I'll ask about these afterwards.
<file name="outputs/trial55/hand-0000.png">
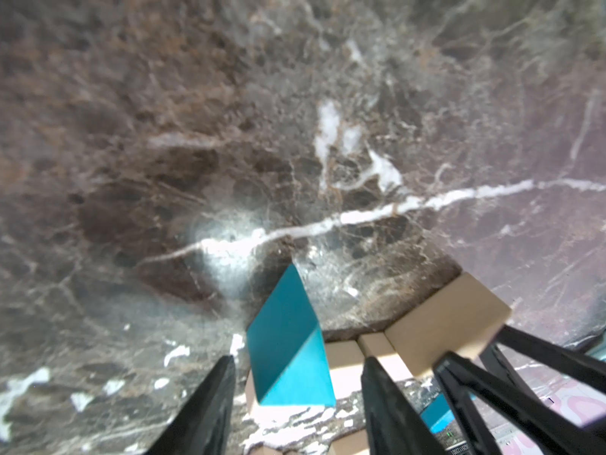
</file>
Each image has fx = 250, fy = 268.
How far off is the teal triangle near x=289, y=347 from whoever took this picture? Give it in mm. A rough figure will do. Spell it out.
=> Eighty-six millimetres.
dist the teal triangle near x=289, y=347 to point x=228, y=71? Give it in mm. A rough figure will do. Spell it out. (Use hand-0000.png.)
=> Seventy-eight millimetres.
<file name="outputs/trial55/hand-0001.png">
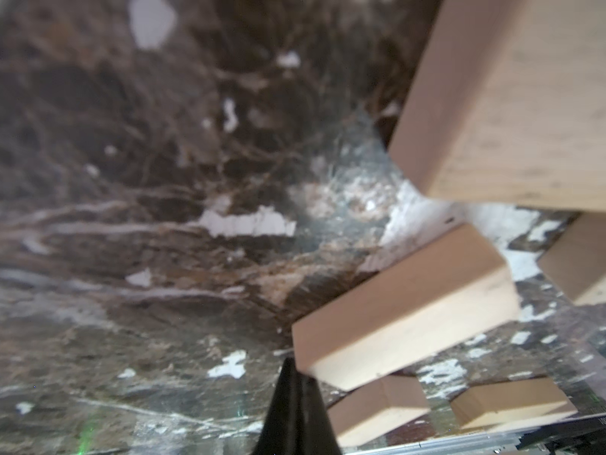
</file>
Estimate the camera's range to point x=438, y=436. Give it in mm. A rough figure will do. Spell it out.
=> Two hundred sixty-two millimetres.
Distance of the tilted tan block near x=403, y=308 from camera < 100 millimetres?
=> Yep.
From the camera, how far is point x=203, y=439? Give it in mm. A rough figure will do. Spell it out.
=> One hundred fifty-four millimetres.
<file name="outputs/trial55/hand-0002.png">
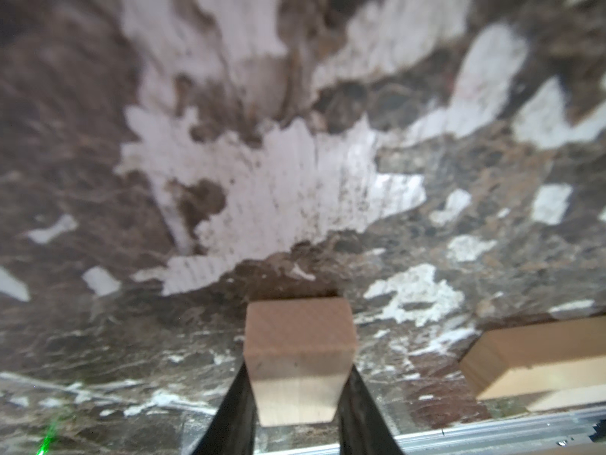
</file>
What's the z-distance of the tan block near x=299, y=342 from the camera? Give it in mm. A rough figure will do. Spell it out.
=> Sixty-two millimetres.
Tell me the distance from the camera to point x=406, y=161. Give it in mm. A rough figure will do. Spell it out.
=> Fifty millimetres.
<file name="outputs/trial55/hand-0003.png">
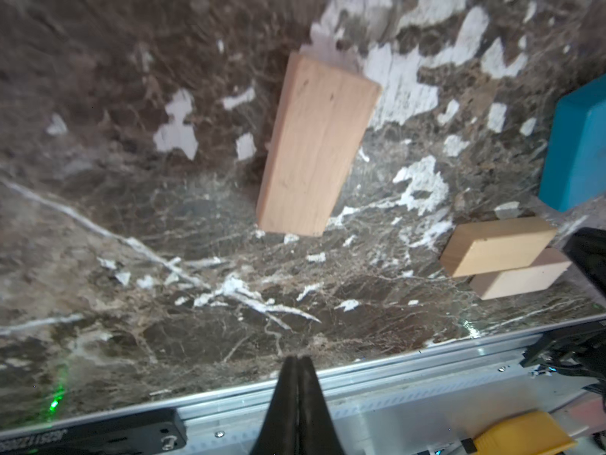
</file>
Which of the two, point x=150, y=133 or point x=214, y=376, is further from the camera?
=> Point x=214, y=376.
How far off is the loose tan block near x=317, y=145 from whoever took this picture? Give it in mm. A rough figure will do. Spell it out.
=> Eighty-eight millimetres.
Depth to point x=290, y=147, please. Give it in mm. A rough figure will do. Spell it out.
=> Eighty-seven millimetres.
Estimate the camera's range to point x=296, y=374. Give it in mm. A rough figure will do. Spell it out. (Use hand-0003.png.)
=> Eighty-one millimetres.
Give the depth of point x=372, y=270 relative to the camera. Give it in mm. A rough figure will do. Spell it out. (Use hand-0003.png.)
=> One hundred sixty millimetres.
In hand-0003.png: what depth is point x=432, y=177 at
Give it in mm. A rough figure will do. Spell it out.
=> One hundred twenty-seven millimetres.
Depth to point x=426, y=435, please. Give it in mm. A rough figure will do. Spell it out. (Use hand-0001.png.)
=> Two hundred forty-five millimetres.
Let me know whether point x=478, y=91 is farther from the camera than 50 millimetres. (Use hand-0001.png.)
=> Nope.
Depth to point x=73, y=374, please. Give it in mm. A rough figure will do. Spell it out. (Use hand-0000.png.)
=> Ninety-two millimetres.
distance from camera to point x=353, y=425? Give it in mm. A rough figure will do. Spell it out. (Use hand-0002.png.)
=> Seventy millimetres.
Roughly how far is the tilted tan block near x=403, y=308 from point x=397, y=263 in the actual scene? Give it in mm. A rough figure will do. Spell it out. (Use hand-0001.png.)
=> Eleven millimetres.
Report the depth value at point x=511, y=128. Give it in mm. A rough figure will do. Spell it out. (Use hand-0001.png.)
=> Thirty-five millimetres.
